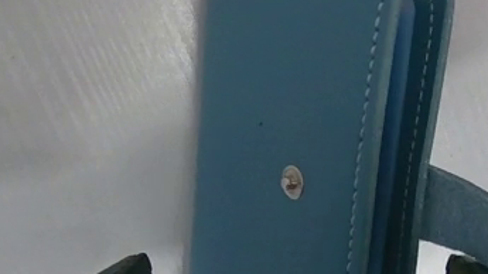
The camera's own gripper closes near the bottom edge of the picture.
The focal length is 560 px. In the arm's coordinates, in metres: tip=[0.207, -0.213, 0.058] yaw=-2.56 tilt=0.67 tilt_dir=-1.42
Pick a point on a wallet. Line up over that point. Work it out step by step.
Wallet: at (320, 194)
Going straight down, the gripper lands at: (297, 267)
Offset right in the image ≈ 0.003 m
Offset up in the image ≈ 0.023 m
Image right, in the arm's axes = (cos(yaw), sin(yaw)) = (cos(-2.56), sin(-2.56)) = (-0.836, -0.549)
Image up, in the arm's axes = (-sin(yaw), cos(yaw)) = (0.549, -0.836)
Move = offset right × image right + offset up × image up = 0.003 × (-0.836, -0.549) + 0.023 × (0.549, -0.836) = (0.010, -0.021) m
Target = tip + move = (0.207, -0.213) + (0.010, -0.021) = (0.217, -0.234) m
Length of the move = √(0.010² + (-0.021)²) = 0.023 m
Already lined up (within 0.02 m)? 0.023 ≥ 0.02, so no
